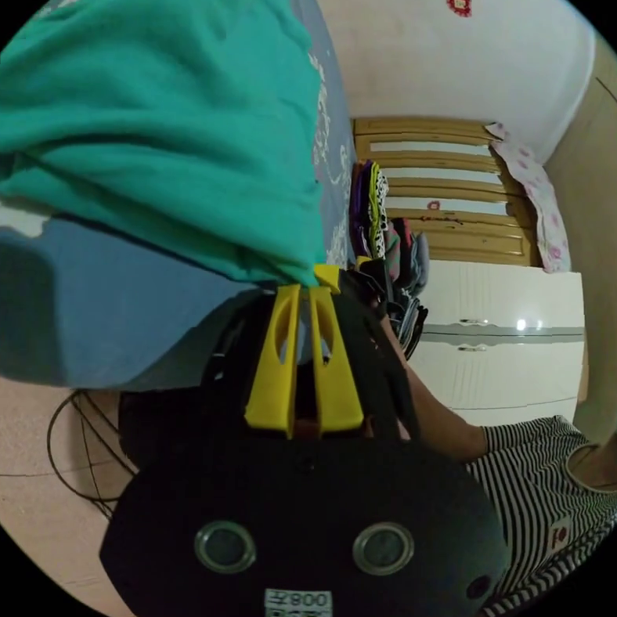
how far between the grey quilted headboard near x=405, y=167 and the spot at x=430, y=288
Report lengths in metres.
I can't find the grey quilted headboard in this picture.
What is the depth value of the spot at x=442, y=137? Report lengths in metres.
Looks like 1.97 meters.
